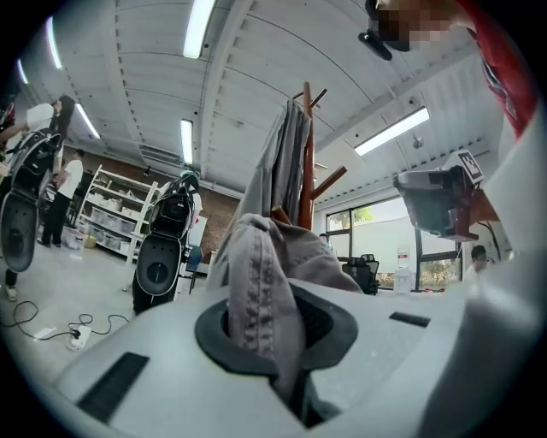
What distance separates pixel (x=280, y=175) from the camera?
24 centimeters
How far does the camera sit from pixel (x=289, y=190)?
25 centimeters
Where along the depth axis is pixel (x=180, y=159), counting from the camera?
262 centimeters
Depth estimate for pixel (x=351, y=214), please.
364 centimeters
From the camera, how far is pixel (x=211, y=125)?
189 centimeters
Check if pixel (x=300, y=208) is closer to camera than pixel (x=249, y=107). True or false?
True
